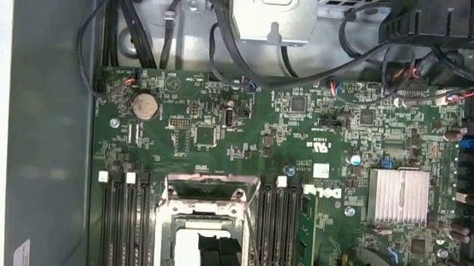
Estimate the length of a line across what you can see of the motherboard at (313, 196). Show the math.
True size ≈ 31.5 cm
Edge pixels: (91, 183), (467, 206)
Apparent size = √((467 − 91)² + (206 − 183)²) = 377 px
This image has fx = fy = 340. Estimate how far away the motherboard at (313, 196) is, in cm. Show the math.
Distance from the camera = focal length × true size ÷ apparent size = 340 × 31.5 ÷ 377 = 28.4 cm
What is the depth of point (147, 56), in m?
0.28
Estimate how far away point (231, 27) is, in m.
0.20
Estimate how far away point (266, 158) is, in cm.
27.9
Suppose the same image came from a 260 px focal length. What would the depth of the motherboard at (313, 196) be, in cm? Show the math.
Distance from the camera = focal length × true size ÷ apparent size = 260 × 31.5 ÷ 377 = 21.7 cm
